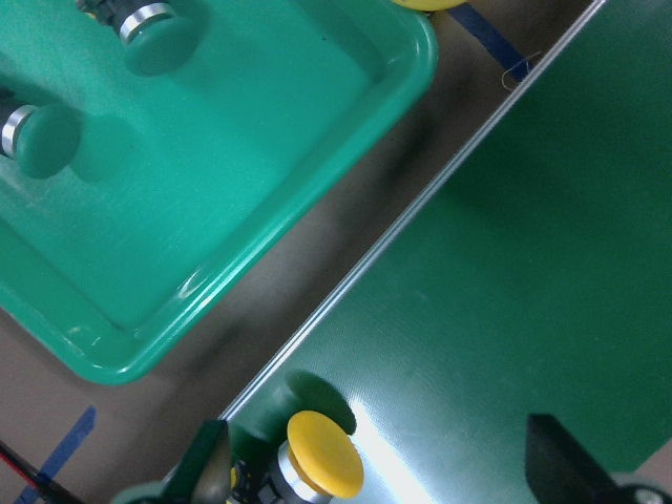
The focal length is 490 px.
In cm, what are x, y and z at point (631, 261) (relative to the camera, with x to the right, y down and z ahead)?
(11.9, 0.4, 19.8)

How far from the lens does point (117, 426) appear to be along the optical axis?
288mm

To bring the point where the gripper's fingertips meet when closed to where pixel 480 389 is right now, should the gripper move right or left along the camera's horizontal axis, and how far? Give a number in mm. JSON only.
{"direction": "right", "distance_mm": 49}

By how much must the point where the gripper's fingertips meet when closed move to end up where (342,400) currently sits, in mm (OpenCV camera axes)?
(-10, 7, 51)

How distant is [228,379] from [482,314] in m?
0.153

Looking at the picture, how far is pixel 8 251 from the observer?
0.259 metres

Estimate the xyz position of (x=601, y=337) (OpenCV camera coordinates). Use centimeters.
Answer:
(11.0, 3.6, 20.4)

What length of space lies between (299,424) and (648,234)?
0.534ft

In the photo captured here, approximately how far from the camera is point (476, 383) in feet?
0.685

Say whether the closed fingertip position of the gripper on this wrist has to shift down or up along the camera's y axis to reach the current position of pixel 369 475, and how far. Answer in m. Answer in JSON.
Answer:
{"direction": "down", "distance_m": 0.041}

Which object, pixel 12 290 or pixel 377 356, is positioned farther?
pixel 12 290

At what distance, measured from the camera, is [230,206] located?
0.864 ft

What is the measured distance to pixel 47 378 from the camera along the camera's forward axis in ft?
0.930

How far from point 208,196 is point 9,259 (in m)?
0.109

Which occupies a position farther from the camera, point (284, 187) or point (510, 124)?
point (284, 187)

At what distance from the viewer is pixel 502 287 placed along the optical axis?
0.202m

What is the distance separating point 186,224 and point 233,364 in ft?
0.277

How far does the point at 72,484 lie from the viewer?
29.5 cm

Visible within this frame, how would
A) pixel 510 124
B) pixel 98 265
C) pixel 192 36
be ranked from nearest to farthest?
1. pixel 510 124
2. pixel 192 36
3. pixel 98 265

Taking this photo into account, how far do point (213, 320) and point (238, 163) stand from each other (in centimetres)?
8.9

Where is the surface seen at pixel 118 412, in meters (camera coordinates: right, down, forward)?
(-0.129, 0.094, 0.286)

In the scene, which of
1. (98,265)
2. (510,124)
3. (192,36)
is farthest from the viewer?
(98,265)

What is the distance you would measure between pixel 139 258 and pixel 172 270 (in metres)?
0.019

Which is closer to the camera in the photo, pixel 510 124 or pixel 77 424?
pixel 510 124

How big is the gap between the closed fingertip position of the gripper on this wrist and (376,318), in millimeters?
54

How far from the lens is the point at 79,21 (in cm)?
24.9

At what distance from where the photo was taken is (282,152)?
258mm
